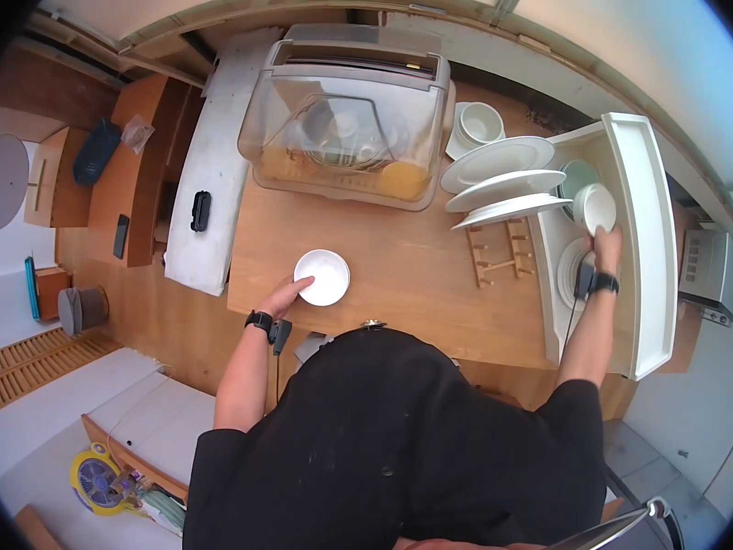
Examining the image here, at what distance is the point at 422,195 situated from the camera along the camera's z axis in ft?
1.623

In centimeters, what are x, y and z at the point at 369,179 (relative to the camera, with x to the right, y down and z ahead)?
(0.5, -20.4, 57.9)

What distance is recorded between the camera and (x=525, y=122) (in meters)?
0.578

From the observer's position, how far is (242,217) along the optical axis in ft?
2.127

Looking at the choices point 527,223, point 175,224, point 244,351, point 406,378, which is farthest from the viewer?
point 175,224

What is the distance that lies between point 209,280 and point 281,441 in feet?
1.870

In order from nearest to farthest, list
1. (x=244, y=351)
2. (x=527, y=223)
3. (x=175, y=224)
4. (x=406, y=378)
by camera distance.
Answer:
(x=406, y=378) < (x=244, y=351) < (x=527, y=223) < (x=175, y=224)

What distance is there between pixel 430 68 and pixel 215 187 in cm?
60.7

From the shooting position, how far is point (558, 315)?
593 millimetres

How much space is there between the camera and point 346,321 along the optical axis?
66.7 cm

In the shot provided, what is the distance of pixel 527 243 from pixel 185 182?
0.961 m

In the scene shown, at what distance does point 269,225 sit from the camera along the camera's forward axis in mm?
636

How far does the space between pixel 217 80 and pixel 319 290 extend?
0.739m

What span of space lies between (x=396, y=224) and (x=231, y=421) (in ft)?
1.685

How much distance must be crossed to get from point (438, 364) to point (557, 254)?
1.503ft

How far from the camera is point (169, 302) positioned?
60.58 inches

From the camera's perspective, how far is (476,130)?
1.788ft

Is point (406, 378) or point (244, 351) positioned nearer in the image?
point (406, 378)

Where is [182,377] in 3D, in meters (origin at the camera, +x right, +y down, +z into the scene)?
(-1.321, 0.726, 1.610)

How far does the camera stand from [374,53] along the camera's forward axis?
0.349m

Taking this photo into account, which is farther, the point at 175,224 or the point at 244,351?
the point at 175,224

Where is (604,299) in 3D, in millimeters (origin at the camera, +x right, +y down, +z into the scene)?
(422, 41, 366)

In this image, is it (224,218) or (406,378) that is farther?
(224,218)
